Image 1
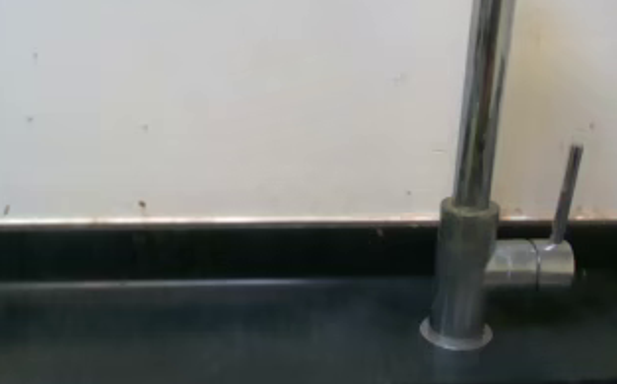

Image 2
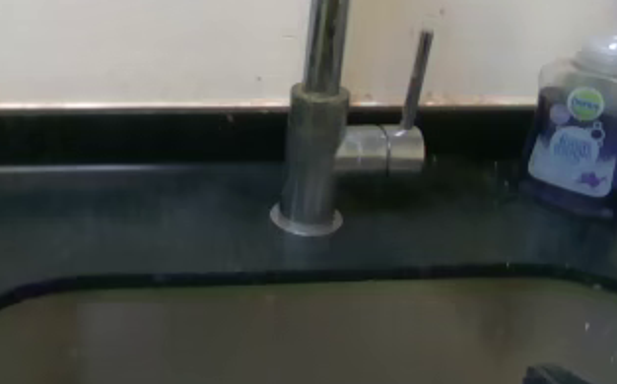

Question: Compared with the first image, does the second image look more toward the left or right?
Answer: right

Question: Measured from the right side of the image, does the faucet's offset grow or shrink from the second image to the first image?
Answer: shrink

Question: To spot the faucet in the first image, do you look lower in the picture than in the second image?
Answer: yes

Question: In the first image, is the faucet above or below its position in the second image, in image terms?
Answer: below

